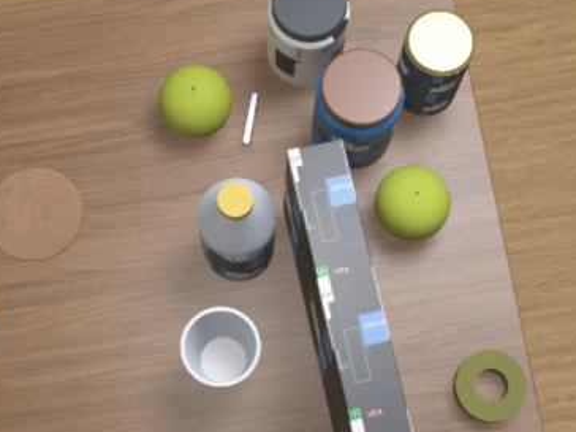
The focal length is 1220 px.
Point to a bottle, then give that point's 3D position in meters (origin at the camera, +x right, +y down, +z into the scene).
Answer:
(238,228), at (-0.043, 0.011, 1.054)

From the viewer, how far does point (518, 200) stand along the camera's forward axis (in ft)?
7.145

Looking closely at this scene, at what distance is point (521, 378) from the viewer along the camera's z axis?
1.160 m

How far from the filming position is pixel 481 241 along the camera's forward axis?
1213 millimetres

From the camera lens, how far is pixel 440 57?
1130mm

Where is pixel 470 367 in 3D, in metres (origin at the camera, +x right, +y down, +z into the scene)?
(0.174, 0.145, 1.162)

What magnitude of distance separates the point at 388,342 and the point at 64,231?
1.248 feet

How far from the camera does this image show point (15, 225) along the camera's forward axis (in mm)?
1202

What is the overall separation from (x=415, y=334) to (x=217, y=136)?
11.05 inches

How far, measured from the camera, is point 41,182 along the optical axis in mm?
1213

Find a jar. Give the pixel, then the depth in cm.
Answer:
[306,24], 113.2 cm

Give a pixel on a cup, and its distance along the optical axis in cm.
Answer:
(220, 347), 117.6 cm

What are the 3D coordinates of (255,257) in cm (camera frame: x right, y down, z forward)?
(-3.0, 3.7, 110.9)

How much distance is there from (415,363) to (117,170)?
0.352m

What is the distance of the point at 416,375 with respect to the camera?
1178 mm

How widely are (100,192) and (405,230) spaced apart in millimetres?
307

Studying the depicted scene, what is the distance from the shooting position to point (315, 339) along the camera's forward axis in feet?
3.755
